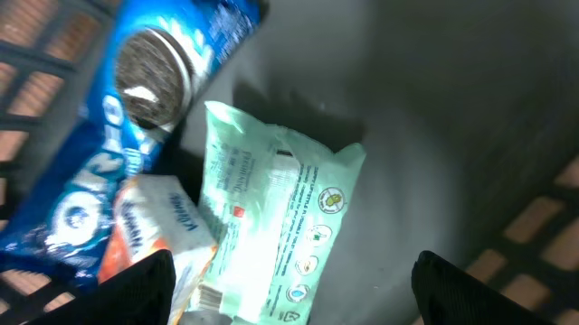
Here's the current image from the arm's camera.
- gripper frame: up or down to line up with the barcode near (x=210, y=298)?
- down
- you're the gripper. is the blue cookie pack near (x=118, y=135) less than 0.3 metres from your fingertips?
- yes
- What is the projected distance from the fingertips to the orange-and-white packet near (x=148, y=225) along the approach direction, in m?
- 0.029 metres
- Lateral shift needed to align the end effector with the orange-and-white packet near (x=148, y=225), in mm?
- 60 millimetres to the left
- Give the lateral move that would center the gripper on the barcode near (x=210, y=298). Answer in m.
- 0.041 metres to the left
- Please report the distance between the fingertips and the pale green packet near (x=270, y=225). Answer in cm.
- 4.3 centimetres
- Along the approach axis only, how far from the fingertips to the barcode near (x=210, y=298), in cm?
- 3.3 centimetres
